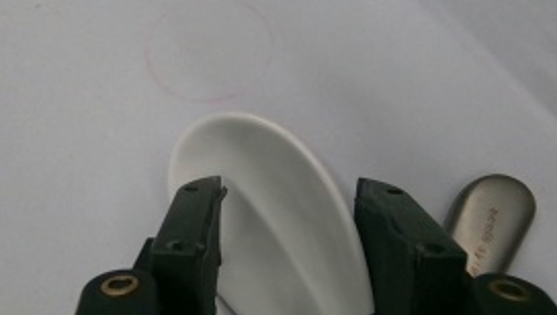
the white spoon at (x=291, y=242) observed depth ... 9.4 centimeters
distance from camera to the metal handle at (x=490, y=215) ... 11.2 centimeters
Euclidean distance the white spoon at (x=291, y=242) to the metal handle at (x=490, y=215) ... 5.2 centimeters
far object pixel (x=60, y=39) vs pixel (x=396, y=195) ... pixel (x=60, y=39)
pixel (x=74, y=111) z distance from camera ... 12.7 centimeters
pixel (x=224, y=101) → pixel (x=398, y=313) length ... 7.8 centimeters
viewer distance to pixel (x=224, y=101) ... 13.0 centimeters
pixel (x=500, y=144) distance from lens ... 12.6 centimeters
